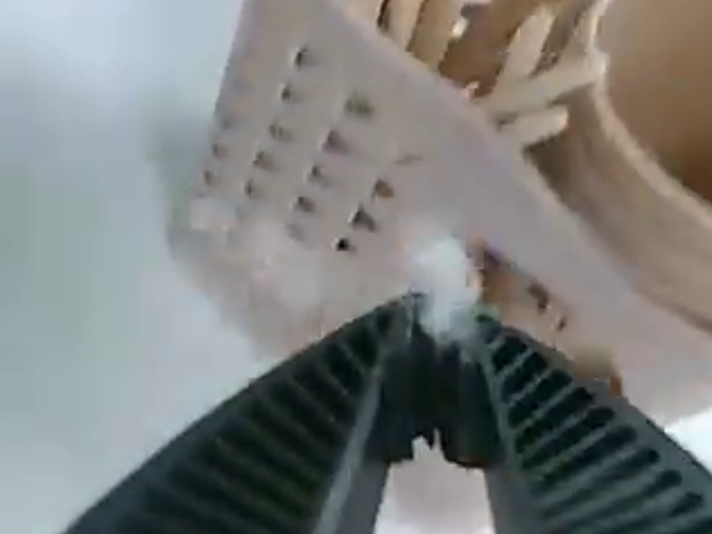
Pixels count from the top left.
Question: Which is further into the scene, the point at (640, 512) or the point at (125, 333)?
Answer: point at (125, 333)

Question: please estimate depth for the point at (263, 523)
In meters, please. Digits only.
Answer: 0.096

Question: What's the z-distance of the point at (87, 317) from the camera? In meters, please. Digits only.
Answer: 0.352

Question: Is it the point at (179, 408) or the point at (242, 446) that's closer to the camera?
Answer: point at (242, 446)

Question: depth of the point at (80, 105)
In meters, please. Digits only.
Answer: 0.388

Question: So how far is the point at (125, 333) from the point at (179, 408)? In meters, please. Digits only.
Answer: 0.031

